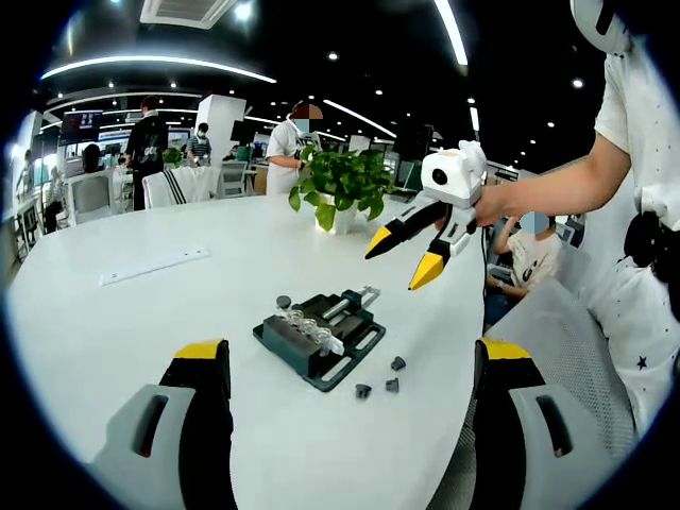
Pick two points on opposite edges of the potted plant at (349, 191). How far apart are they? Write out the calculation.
Physical size ≈ 29.8 cm
Opposite edges: (293, 187), (383, 194)
Size in pixels = √((383 − 293)² + (194 − 187)²) = 90 px
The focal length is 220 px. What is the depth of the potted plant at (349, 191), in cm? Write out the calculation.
Distance = focal length × physical size ÷ size in pixels = 220 × 29.8 ÷ 90 = 72.8 cm
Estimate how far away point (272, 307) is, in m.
0.340
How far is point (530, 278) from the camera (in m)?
0.803
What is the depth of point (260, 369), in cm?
22.3
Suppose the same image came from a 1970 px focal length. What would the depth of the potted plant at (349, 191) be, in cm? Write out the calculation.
Distance = focal length × physical size ÷ size in pixels = 1970 × 29.8 ÷ 90 = 652.3 cm
